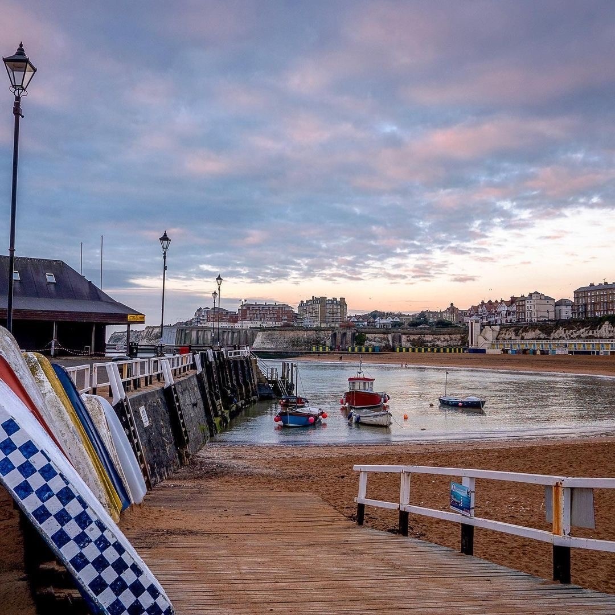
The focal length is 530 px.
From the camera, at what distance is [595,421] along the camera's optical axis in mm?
31109

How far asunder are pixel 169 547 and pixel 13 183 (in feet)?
27.8

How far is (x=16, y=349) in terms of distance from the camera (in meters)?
5.06

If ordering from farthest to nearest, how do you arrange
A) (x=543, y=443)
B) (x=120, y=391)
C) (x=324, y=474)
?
(x=543, y=443), (x=324, y=474), (x=120, y=391)

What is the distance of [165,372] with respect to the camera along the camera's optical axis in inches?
664

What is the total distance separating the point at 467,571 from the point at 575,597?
1.02m

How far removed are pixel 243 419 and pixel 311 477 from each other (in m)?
18.7

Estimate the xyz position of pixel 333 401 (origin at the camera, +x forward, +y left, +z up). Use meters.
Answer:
(42.00, -2.10, -7.42)

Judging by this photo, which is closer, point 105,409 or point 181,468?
point 105,409

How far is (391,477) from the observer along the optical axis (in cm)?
1447

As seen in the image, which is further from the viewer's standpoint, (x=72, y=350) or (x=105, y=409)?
(x=72, y=350)

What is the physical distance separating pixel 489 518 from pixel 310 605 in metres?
6.90

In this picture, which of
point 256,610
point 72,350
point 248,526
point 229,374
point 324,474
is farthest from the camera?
point 229,374

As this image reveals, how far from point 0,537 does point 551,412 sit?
36.3 m

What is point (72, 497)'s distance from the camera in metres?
3.27

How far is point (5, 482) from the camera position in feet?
9.96

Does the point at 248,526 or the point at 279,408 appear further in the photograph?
the point at 279,408

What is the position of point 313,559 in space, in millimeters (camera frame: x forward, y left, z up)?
(5637, -64, -2678)

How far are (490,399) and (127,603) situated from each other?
4421cm

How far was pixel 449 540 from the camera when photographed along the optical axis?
8352mm

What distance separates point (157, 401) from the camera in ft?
50.8

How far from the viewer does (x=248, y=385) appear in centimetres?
4119

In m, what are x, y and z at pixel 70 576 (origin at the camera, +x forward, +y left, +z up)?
(4.17, 1.86, -2.11)
